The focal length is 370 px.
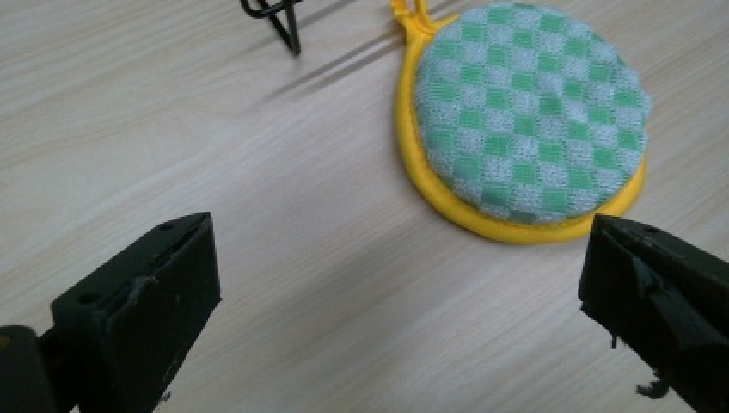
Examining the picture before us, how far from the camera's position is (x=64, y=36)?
0.185m

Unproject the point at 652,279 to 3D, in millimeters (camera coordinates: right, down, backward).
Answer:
(55, 14, -71)

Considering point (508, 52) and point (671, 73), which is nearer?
point (508, 52)

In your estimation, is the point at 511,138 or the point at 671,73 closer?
the point at 511,138

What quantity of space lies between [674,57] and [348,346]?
23.6cm

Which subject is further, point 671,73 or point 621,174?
point 671,73

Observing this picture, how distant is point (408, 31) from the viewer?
7.41 inches

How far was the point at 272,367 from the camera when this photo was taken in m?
0.156

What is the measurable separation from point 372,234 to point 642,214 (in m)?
0.136

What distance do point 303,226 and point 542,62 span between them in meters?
0.132

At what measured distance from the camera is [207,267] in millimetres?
86

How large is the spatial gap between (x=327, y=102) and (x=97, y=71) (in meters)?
0.114

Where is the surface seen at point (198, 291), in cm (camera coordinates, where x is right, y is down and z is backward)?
(-3.7, 1.9, -8.2)

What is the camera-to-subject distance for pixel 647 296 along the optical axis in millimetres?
71

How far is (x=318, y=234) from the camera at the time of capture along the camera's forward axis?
17.1 centimetres

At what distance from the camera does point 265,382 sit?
15.5 cm

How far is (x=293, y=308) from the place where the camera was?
0.163m
